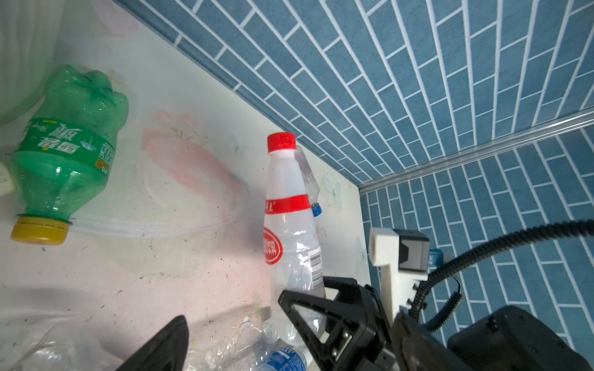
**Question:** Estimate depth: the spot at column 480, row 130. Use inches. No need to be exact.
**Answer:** Roughly 24 inches.

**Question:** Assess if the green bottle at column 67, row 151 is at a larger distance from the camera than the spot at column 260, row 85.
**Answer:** No.

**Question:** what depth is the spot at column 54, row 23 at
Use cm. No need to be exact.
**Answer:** Roughly 24 centimeters.

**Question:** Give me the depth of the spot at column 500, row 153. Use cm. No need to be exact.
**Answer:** Roughly 64 centimeters.

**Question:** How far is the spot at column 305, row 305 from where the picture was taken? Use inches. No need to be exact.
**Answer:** Roughly 7 inches.

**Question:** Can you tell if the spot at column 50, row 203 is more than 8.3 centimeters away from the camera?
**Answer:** Yes.

